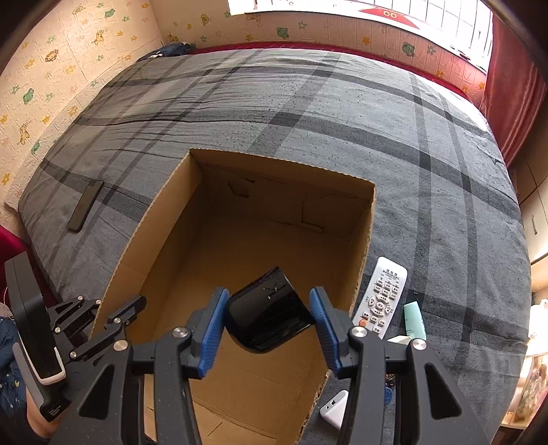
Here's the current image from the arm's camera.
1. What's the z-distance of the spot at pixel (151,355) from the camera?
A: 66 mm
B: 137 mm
A
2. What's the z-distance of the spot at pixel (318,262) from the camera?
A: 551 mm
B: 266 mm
B
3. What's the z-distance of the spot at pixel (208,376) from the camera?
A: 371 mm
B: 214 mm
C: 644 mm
B
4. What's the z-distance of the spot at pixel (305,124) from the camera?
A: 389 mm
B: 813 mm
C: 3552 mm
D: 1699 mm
A
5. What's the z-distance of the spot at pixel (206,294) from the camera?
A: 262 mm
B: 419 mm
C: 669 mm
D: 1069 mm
A
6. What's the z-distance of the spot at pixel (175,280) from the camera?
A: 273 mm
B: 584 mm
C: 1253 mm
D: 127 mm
A
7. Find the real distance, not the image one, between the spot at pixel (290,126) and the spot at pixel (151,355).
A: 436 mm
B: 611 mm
A
